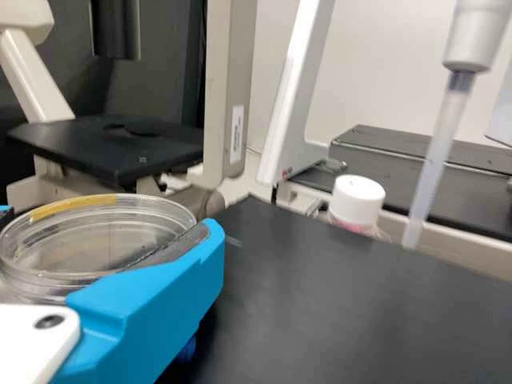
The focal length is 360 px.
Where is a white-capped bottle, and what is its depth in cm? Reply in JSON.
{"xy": [358, 202], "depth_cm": 26.9}
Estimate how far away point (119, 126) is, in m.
0.446
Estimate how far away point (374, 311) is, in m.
0.181
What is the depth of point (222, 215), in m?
0.271
